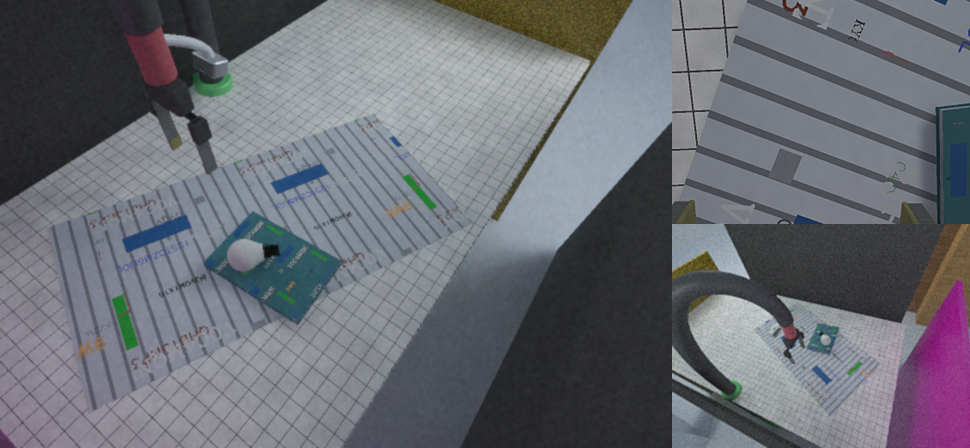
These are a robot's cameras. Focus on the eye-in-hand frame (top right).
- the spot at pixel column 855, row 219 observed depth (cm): 25.5
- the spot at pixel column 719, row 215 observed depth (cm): 24.5
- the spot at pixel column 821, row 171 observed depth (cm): 24.5
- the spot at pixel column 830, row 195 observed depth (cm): 24.9
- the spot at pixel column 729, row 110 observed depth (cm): 23.0
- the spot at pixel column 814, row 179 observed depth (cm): 24.6
